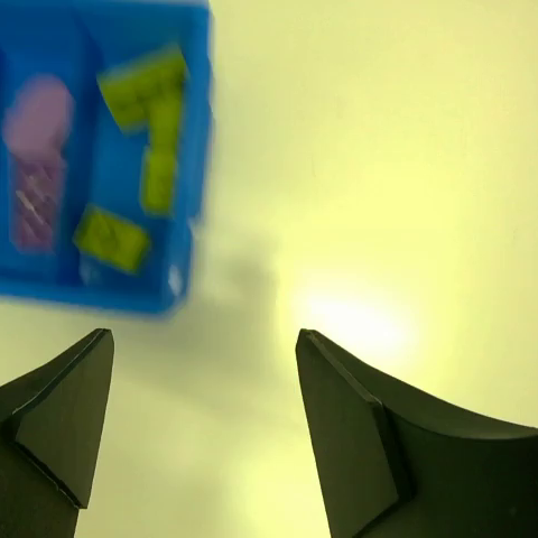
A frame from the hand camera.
- Does the yellow brick near 105,235 measure wider than 8.3 cm across? (yes/no)
- No
- Looking at this picture, how long is the yellow brick near 105,235? Roughly is fine. Use a full sentence.
- In the real world, the longest dimension of the yellow brick near 105,235 is about 5 cm.
- Give the 3D distance separating the yellow brick near 105,235 and the blue tray near 0,44. Roughly is fine. Use a full sentence.
- distance from the yellow brick near 105,235 to the blue tray near 0,44 is roughly 16 cm
